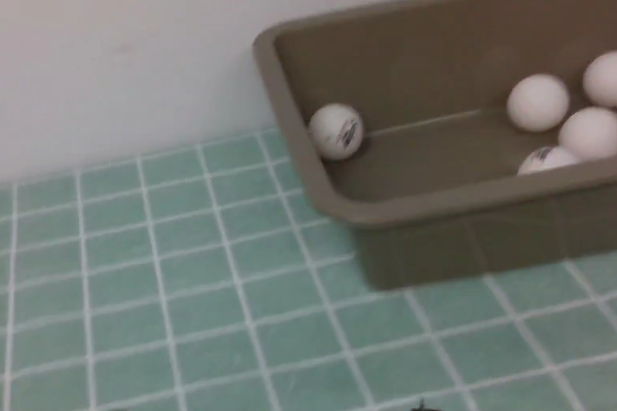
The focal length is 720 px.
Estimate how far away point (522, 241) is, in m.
0.43
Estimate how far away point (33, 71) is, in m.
0.54
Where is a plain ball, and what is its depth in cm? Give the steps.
Pixel: (539, 96)
Endpoints: (525, 78), (550, 128)
Size in pixels = sqrt((550 - 525)**2 + (128 - 78)**2) = 56 px
Actual size ~ 4.1 cm
Depth = focal length * actual size / size in pixels = 720 * 4.1 / 56 = 52.7 cm
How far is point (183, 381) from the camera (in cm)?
42.3
